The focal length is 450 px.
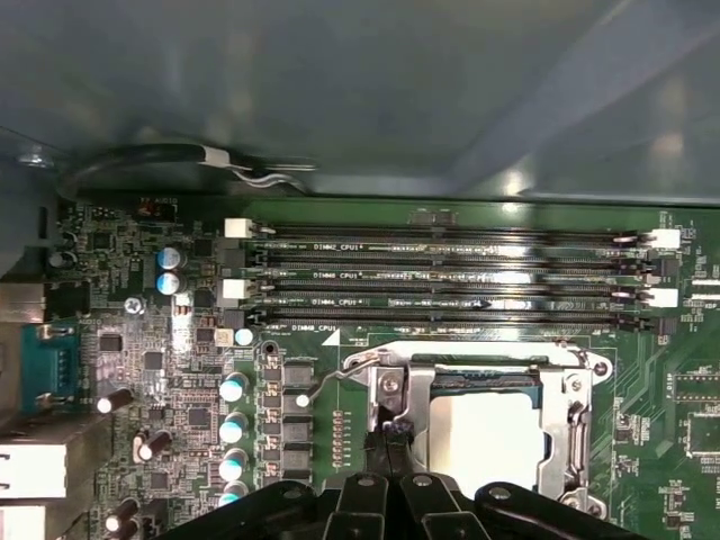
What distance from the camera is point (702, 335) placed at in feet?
0.572

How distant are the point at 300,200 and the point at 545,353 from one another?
0.359 ft

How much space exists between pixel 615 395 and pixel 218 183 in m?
0.170

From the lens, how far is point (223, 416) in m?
0.168

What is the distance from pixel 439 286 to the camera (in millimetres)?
168

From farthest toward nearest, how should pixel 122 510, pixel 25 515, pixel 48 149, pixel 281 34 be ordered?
1. pixel 122 510
2. pixel 25 515
3. pixel 48 149
4. pixel 281 34

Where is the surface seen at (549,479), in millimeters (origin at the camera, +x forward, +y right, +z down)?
(165, 72, 76)

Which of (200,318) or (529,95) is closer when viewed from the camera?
(529,95)

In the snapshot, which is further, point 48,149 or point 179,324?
point 179,324

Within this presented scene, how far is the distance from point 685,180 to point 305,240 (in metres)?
0.124

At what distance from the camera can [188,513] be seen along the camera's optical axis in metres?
0.169

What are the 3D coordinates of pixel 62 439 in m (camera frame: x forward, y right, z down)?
(0.140, -0.094, 0.052)

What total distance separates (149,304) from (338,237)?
7.5 cm

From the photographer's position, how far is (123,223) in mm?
165

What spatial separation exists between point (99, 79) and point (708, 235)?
0.682ft

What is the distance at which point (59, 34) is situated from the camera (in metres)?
0.064

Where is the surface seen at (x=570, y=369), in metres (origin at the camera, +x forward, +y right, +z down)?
(0.166, 0.080, 0.035)

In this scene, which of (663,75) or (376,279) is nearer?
(663,75)

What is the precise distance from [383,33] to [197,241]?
123mm

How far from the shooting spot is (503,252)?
0.553 ft

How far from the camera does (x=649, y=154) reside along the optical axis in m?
0.108

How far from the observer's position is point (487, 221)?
0.168 metres

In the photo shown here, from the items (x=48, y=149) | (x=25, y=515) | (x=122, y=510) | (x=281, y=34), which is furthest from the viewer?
(x=122, y=510)
